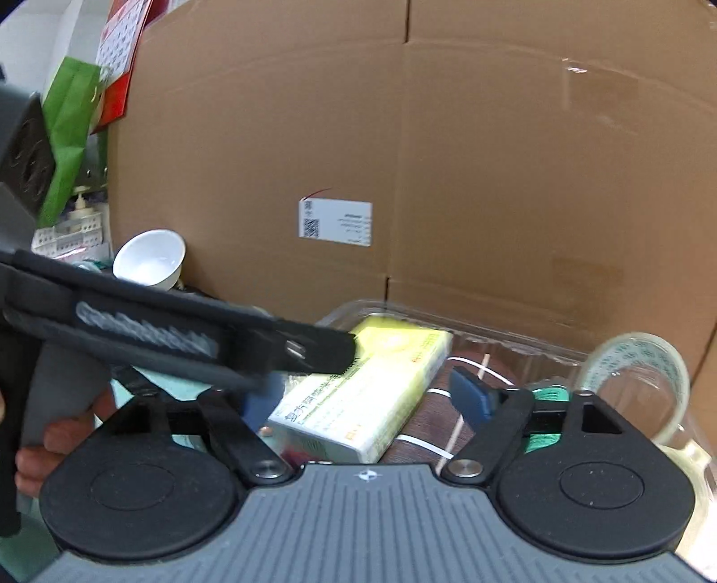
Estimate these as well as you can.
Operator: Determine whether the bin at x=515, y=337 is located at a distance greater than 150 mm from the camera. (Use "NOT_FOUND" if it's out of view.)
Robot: Yep
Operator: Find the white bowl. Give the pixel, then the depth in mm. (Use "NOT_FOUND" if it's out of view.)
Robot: x=149, y=258, 413 mm
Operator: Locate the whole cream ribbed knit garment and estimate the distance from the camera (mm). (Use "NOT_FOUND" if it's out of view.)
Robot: NOT_FOUND
